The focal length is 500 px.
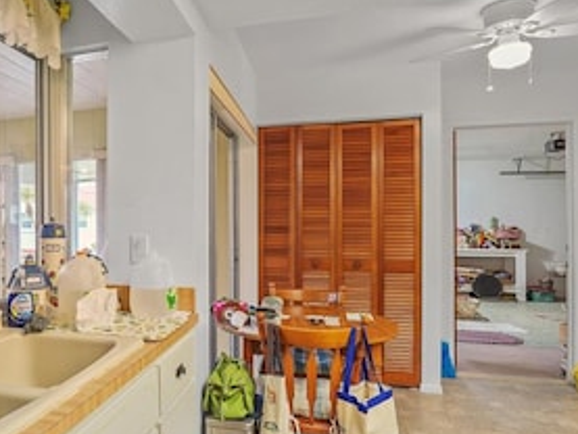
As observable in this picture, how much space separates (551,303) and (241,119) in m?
7.17

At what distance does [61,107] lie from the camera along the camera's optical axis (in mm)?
2095

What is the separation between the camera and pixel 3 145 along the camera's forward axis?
2324 millimetres

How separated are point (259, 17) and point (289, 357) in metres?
1.49

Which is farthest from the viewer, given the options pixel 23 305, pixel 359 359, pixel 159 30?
pixel 359 359

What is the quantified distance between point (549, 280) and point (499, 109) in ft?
18.0

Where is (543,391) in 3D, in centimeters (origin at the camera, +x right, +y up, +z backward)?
(174, -128, -429)

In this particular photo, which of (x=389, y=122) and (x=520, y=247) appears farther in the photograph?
(x=520, y=247)

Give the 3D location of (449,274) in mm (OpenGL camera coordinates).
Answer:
(1195, -467, -4561)

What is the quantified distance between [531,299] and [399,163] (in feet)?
19.4

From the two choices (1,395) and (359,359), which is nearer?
(1,395)

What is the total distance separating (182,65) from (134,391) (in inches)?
52.5

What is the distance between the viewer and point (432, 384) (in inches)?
160

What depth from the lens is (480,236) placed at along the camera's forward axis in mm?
9288

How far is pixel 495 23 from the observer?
3.14 meters

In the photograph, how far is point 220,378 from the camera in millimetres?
2105

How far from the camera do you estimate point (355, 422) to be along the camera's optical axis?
7.03 feet

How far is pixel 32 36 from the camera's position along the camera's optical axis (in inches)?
70.2

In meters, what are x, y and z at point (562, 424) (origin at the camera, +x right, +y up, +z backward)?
(1.58, -1.28, -3.64)

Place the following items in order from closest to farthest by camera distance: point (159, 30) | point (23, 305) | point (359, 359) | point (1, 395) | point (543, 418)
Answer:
point (1, 395), point (23, 305), point (159, 30), point (359, 359), point (543, 418)

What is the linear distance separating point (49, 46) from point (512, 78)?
371 centimetres

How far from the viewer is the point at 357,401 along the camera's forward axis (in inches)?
84.2

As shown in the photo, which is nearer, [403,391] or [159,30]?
[159,30]
